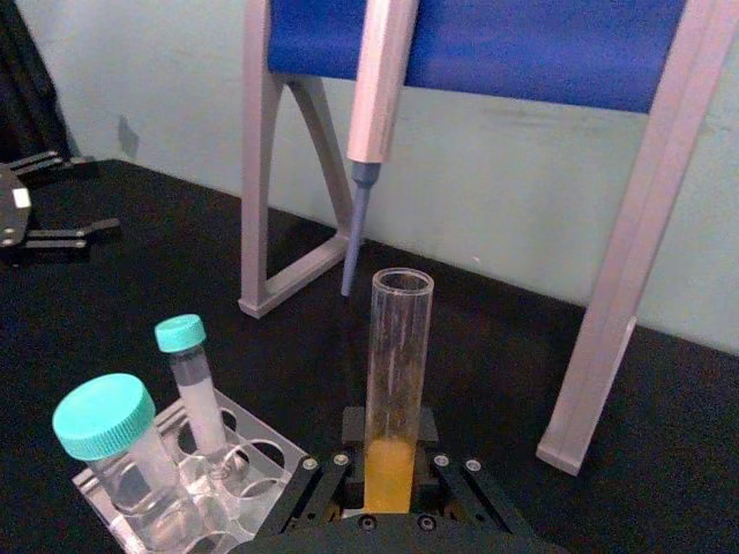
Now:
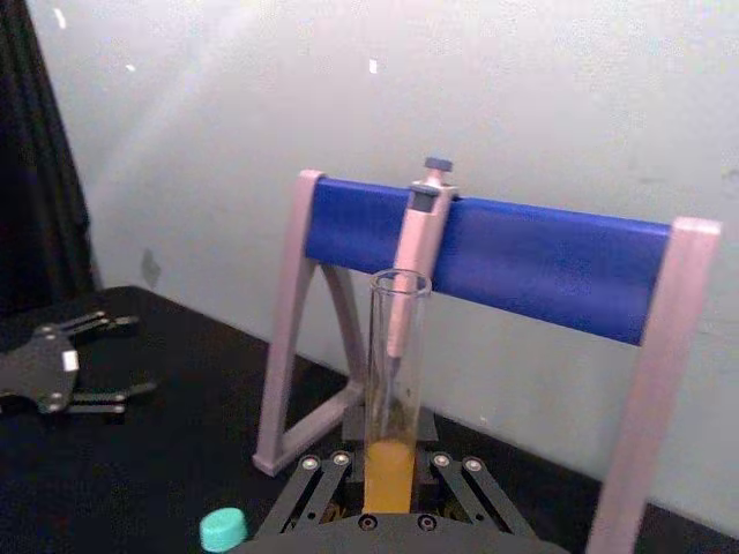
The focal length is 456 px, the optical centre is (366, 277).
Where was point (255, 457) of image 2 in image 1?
[240, 302]
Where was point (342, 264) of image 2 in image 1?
[308, 72]
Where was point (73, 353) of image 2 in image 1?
[24, 191]
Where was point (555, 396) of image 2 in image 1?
[552, 226]
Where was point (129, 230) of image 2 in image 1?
[97, 95]
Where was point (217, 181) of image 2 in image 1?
[178, 19]
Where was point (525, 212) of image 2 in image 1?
out of view
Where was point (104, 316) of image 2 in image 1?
[57, 156]
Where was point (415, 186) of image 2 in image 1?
out of view
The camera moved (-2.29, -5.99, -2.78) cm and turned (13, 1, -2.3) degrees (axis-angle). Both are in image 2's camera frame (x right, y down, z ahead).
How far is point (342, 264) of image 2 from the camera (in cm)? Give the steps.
In image 1: (308, 72)
Lens distortion: small
Corrected for the turn = (308, 72) rotated by (-13, -1, 2.3) degrees = (310, 184)
Parallax in y = 184 - 264 = -80 px
Pixels from centre = 184 - 277 = -93 px
Depth = (focal length * move down - pixels from centre * move ahead) / parallax = (456 * (-5.99) - (-93) * (-2.78)) / (-80) = (-2731.44 - 258.54) / (-80) = -2989.98 / (-80) = 37.4 cm
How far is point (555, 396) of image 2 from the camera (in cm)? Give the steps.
In image 1: (552, 226)
Lens distortion: small
Corrected for the turn = (552, 226) rotated by (-13, -1, 2.3) degrees = (543, 337)
Parallax in y = 337 - 396 = -59 px
Pixels from centre = 337 - 277 = 60 px
Depth = (focal length * move down - pixels from centre * move ahead) / parallax = (456 * (-5.99) - 60 * (-2.78)) / (-59) = (-2731.44 - (-166.8)) / (-59) = -2564.64 / (-59) = 43.5 cm
